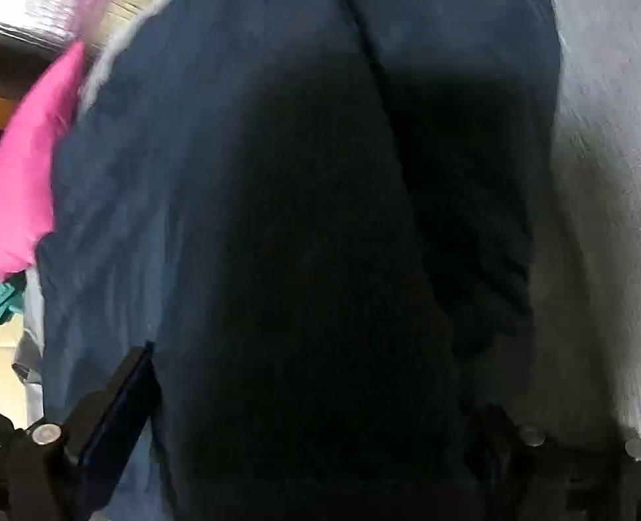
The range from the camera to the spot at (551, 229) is 0.098 meters.
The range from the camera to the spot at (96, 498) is 0.065 meters.
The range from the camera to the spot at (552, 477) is 0.060 meters.
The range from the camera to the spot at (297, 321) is 0.084 meters.
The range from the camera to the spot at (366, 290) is 0.085 meters.
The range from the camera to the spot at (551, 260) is 0.097 meters.
